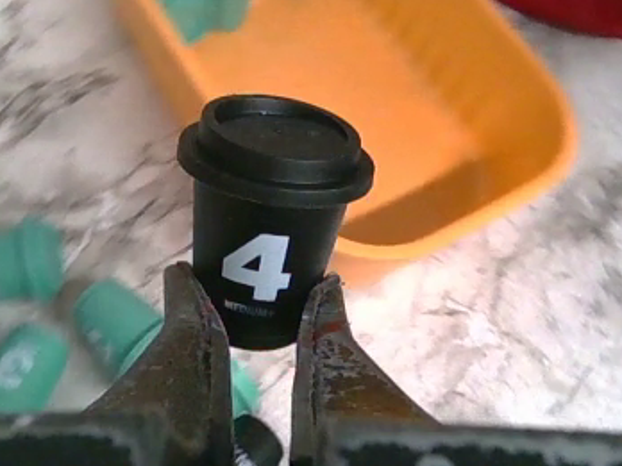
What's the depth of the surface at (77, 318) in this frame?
approximately 276mm

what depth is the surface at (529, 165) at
approximately 342mm

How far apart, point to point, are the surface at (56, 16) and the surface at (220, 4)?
approximately 89mm

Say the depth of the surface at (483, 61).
approximately 363mm

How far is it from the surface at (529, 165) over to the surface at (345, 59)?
approximately 120mm

